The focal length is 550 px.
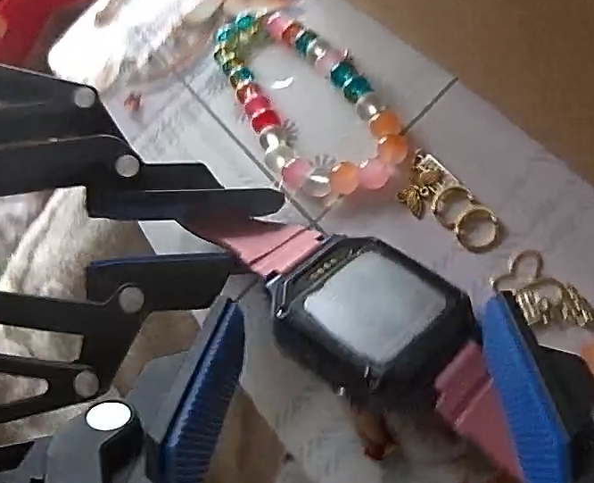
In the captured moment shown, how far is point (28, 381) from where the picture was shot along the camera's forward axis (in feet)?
0.415

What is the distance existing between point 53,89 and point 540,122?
0.135 metres

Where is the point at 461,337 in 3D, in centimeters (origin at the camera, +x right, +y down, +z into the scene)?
(3.7, 2.3, 12.1)

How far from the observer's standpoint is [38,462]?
7.6cm

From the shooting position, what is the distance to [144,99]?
0.222 meters

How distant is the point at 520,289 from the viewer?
13.2 cm

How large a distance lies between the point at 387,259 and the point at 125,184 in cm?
7.4

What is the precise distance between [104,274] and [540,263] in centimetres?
11.2

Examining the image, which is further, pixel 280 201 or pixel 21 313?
pixel 280 201

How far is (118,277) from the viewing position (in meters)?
0.137

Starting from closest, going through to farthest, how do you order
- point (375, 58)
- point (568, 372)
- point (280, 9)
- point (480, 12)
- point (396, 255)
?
point (568, 372)
point (480, 12)
point (396, 255)
point (375, 58)
point (280, 9)

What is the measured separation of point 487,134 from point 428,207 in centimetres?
2.8

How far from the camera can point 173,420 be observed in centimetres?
8.4

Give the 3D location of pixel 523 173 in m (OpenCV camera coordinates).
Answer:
(0.062, -0.018, 0.140)

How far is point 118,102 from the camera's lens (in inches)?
9.06

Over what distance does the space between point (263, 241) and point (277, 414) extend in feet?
0.169

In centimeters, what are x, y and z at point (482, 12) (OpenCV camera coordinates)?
(4.1, -5.1, 11.0)

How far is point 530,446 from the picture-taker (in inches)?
3.27

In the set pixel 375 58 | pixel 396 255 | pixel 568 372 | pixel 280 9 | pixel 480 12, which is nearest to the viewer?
pixel 568 372

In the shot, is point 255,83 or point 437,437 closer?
point 437,437

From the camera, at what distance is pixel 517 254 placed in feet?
0.442

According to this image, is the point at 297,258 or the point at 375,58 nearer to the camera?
the point at 297,258

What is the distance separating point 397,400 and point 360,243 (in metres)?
0.040
